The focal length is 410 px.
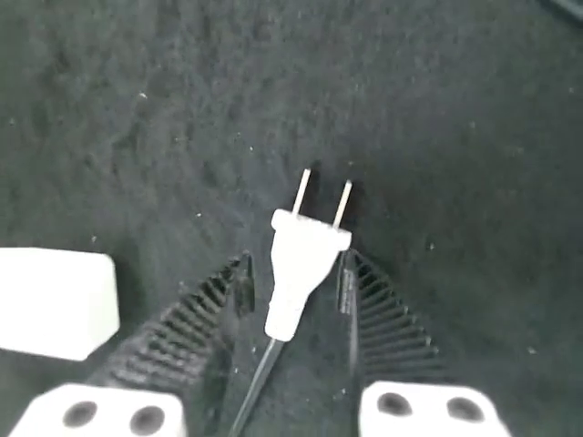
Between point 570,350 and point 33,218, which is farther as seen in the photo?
point 33,218

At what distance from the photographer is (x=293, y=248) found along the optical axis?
12.5 centimetres

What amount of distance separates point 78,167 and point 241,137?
0.185ft

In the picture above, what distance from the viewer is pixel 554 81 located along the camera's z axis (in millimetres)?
108

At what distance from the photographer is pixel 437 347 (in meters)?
0.090

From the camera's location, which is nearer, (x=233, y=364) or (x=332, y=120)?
(x=332, y=120)

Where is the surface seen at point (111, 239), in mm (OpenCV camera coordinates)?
(-59, 9, 141)

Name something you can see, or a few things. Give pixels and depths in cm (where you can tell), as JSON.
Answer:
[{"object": "cord", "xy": [256, 381]}, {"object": "socket block", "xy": [55, 299], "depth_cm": 12.6}]

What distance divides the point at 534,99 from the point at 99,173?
0.130 metres

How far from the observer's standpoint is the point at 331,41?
0.115 meters

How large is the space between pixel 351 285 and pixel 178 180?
0.063m

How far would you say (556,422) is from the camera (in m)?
0.128

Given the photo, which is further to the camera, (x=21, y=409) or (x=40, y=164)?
(x=21, y=409)

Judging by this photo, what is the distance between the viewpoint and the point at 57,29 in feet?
0.416

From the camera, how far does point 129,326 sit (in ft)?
0.483

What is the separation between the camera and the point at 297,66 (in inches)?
4.63

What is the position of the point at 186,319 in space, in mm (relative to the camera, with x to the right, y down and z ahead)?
(-23, 25, 97)

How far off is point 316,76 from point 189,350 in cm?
7.9
